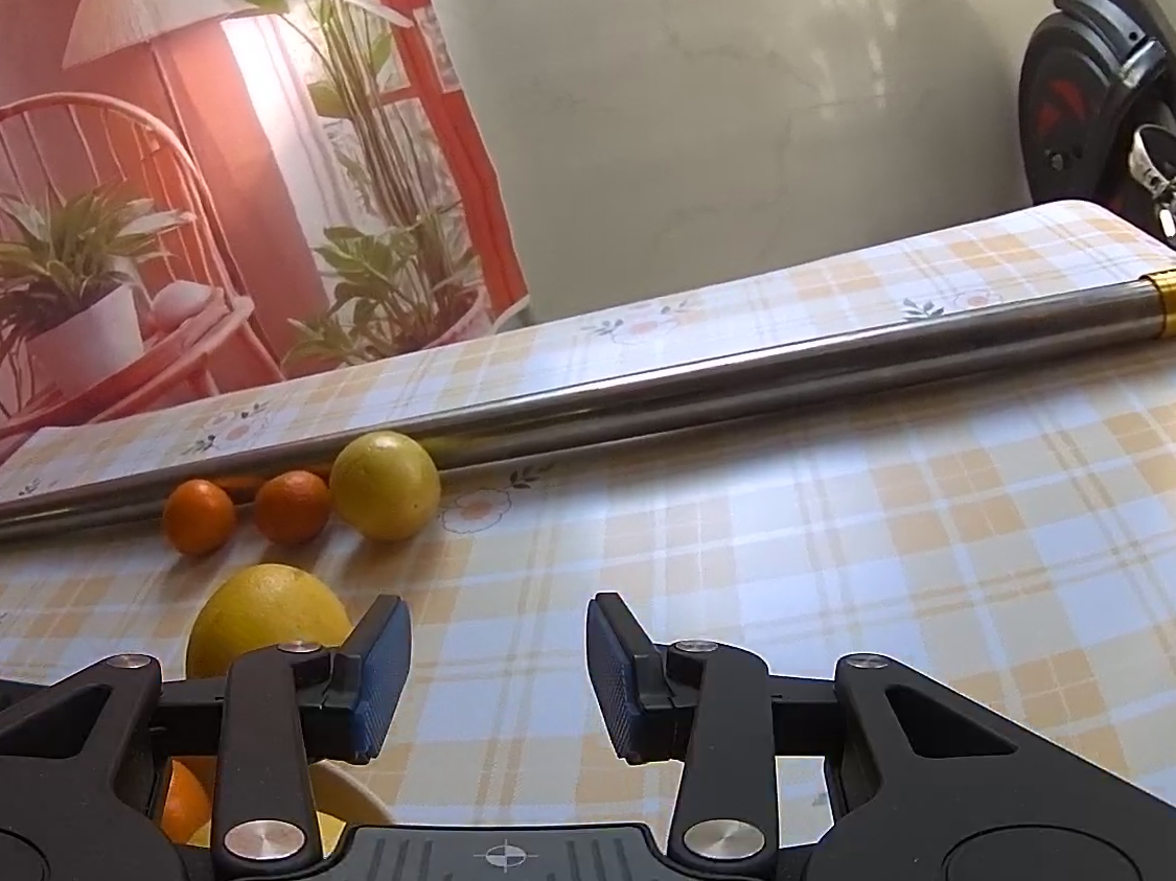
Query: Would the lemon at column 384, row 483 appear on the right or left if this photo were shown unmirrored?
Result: left
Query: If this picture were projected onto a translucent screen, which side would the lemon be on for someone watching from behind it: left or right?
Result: right
